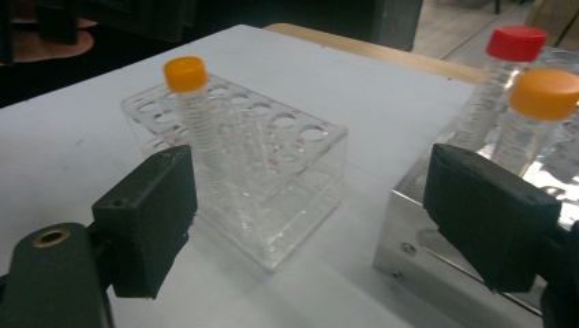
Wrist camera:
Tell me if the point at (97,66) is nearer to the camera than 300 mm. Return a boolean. False
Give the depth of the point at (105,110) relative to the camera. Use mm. I'd say 360 mm.
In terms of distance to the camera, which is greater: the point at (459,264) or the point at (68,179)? The point at (68,179), it's more distant.
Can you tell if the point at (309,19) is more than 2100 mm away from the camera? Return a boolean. False
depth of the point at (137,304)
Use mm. Around 183 mm.
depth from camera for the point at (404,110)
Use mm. That's 332 mm.
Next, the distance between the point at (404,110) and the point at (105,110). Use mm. About 355 mm, straight-line.
